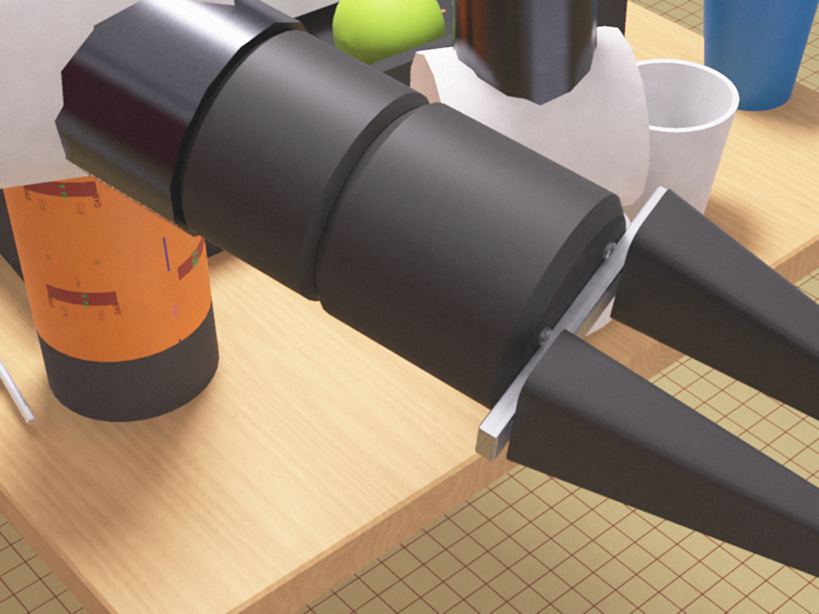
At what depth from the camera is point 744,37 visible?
0.916 metres

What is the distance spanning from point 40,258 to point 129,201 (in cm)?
5.6

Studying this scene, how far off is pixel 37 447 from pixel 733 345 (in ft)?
1.402

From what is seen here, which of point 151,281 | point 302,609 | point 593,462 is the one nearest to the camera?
point 593,462

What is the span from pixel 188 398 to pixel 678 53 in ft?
1.446

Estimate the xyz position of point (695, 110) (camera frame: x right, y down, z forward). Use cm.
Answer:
(16.2, -11.1, 85.8)

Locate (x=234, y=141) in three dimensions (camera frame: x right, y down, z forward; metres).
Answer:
(-0.047, -0.044, 0.407)

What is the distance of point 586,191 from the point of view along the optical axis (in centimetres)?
39.7

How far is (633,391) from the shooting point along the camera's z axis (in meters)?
0.377

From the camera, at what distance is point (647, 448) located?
0.371m

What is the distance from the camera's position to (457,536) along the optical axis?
165.4 centimetres

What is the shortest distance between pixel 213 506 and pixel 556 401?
35.9 centimetres

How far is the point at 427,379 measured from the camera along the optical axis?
76.7 cm

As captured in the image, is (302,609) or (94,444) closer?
(94,444)

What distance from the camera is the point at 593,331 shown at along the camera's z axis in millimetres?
787

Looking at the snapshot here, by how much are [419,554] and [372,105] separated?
4.169 ft

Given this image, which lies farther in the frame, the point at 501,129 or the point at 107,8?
the point at 501,129

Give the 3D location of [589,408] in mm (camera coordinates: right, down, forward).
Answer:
(44, 25, 373)

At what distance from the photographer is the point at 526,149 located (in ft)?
1.342

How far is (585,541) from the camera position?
164.5cm

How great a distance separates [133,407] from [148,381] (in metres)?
0.017

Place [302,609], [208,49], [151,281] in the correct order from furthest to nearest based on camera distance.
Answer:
[302,609] > [151,281] > [208,49]
